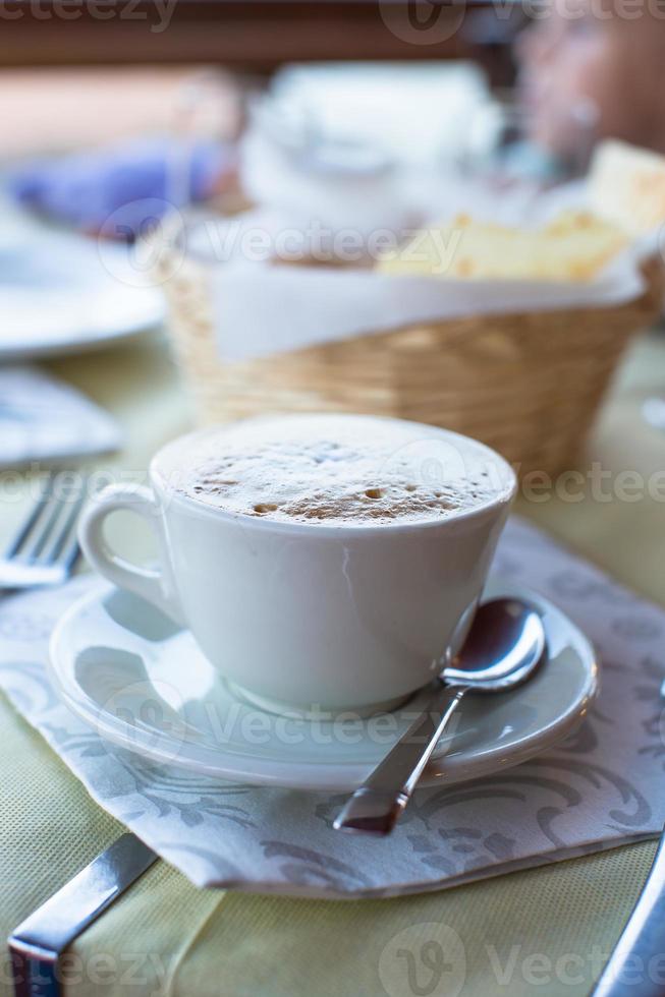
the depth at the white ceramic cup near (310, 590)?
The depth is 420 millimetres.

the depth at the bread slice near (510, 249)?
The depth is 616 millimetres.

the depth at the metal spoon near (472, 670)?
The depth is 455 millimetres.

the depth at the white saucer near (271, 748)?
The depth is 413 millimetres.

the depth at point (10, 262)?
The depth is 852 millimetres.

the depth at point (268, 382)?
The depth is 624 millimetres.

